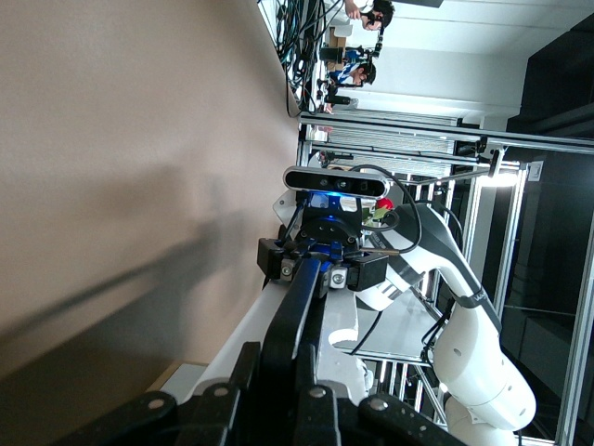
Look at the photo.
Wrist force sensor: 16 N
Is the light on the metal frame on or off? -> The light is on and glowing white.
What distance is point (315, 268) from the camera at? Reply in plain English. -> About 8.9 inches.
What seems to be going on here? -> A robot arm seems to be being set up or tested in a lab while people stand nearby.
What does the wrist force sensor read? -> 16 N
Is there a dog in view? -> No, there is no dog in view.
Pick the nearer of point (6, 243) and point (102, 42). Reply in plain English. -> Going with point (6, 243).
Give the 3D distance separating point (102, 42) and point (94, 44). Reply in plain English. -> Somewhere around 0.4 inches.
